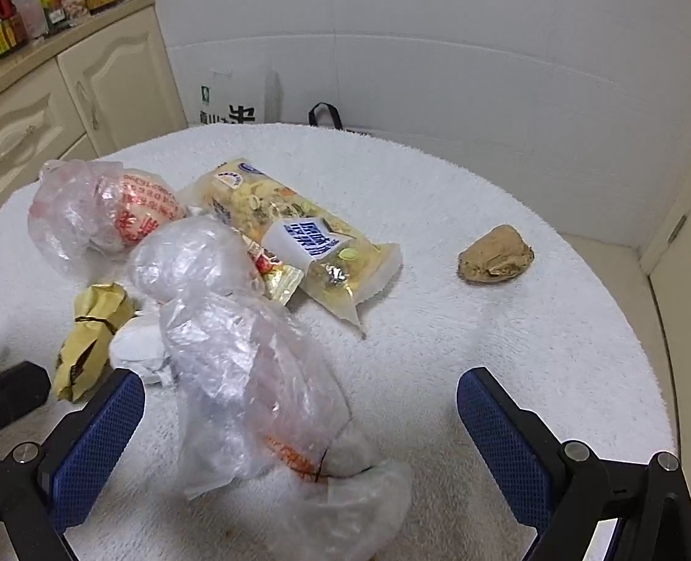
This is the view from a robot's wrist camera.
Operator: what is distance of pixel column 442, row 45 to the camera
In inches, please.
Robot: 30.2 in
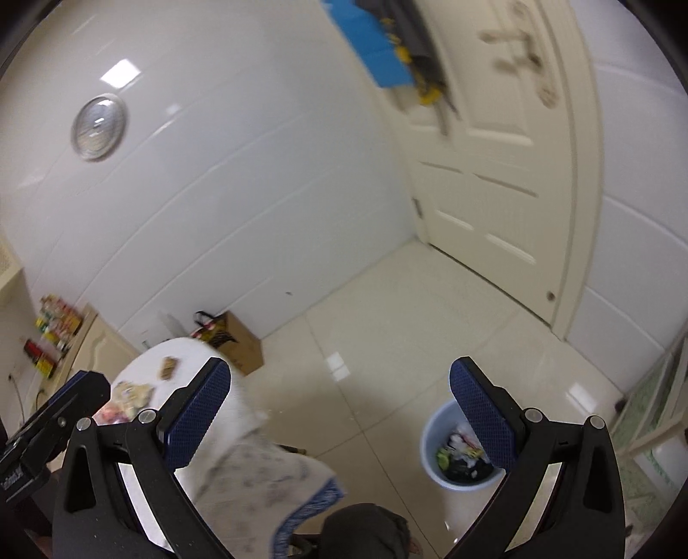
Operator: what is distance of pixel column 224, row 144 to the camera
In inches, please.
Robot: 34.3 in
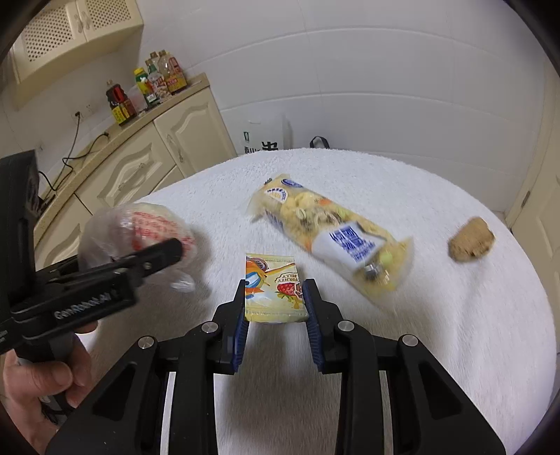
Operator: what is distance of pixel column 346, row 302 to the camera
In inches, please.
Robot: 4.9 in
